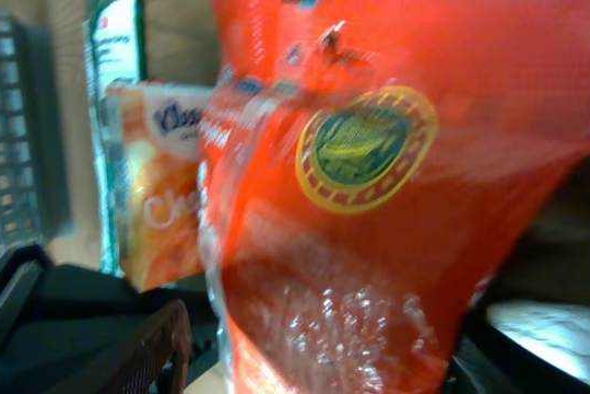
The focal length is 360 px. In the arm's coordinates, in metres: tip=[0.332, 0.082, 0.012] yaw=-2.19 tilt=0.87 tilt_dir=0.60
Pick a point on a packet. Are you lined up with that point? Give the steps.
Packet: at (151, 137)
Where the gripper would land if lowered vertically: (296, 325)
Error right in the image ≈ -0.057 m
Error up in the image ≈ 0.049 m
Image right, in the arm's axes = (cos(yaw), sin(yaw)) = (cos(-2.19), sin(-2.19)) = (-0.580, -0.814)
Image up, in the arm's axes = (-sin(yaw), cos(yaw)) = (0.814, -0.580)
Move = error right × image right + error up × image up = -0.057 × (-0.580, -0.814) + 0.049 × (0.814, -0.580) = (0.073, 0.018) m
New position = tip + move = (0.332, 0.082) + (0.073, 0.018) = (0.405, 0.100) m
Length of the move = √(0.073² + 0.018²) = 0.075 m
Lined up (within 0.02 m)? 0.075 ≥ 0.02, so no
